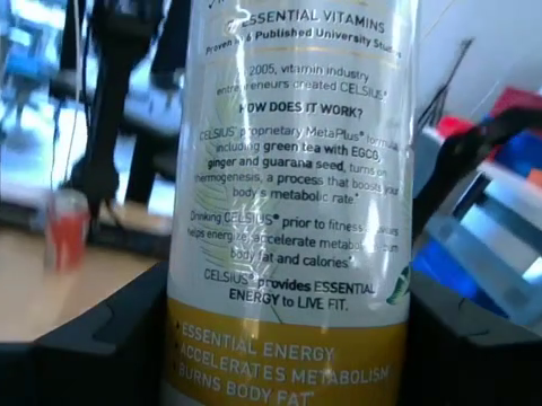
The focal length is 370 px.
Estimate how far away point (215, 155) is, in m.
0.073
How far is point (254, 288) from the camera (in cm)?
6.5
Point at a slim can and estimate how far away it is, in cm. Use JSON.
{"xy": [289, 271], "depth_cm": 6.4}
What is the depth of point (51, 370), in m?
0.041
